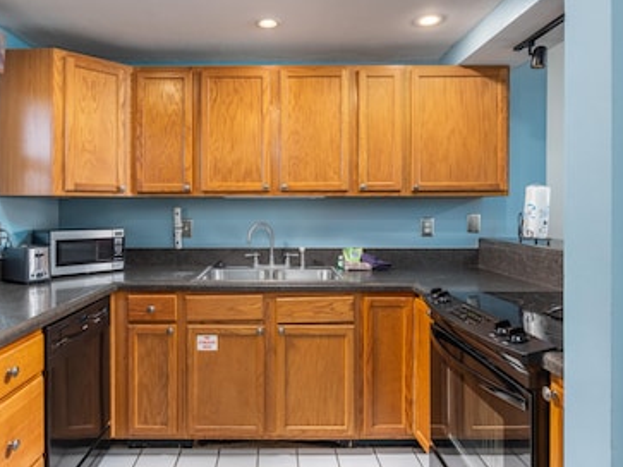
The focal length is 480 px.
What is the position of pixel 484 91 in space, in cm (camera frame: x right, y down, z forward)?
(101, -85, 290)

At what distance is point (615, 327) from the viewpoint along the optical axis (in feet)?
3.08

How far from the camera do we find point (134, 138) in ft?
9.17

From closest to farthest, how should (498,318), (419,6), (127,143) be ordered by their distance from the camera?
(498,318) → (419,6) → (127,143)

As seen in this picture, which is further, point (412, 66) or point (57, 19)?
point (412, 66)

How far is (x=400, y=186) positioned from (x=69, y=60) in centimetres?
201

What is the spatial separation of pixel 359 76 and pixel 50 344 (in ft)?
7.09

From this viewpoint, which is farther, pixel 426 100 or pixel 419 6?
pixel 426 100

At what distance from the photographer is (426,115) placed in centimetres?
289

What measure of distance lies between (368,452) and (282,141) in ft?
5.87

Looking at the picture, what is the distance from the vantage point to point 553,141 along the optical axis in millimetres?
3097

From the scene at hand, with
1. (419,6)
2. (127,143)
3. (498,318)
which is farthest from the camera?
(127,143)

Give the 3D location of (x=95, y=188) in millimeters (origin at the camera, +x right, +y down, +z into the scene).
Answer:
(-1243, -265, 2645)

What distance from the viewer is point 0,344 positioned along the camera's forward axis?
1426mm

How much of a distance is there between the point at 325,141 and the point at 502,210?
50.3 inches

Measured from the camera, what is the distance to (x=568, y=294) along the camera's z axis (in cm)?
112

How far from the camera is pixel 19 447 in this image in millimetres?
1576

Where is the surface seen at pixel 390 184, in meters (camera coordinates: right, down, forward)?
(0.46, -0.30, 2.90)

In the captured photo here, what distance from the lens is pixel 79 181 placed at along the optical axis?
2572mm

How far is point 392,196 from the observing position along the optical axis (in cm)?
299

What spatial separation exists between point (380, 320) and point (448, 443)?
0.73 metres

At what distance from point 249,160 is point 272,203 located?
0.41 meters

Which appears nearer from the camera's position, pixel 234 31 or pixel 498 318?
pixel 498 318
